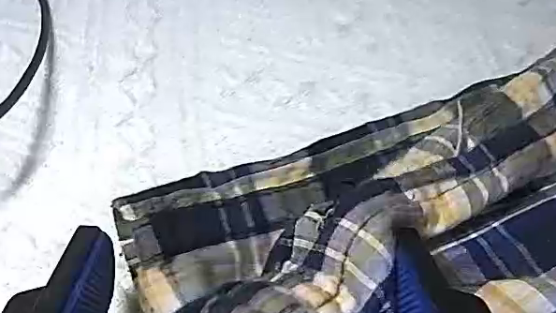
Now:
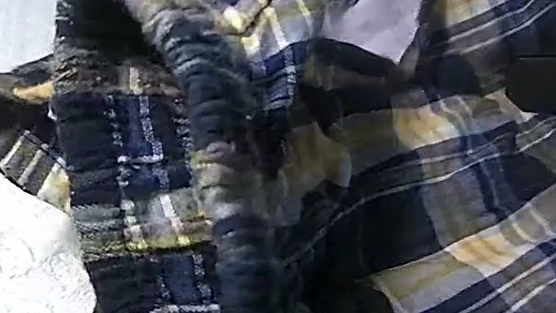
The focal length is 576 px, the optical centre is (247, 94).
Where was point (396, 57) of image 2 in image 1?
moved
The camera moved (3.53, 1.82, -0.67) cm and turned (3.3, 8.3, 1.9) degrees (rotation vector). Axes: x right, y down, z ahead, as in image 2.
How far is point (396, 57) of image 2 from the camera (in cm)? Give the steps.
Same point in image 1: it moved, so can't triangulate
Estimated depth ≈ 15.7 cm
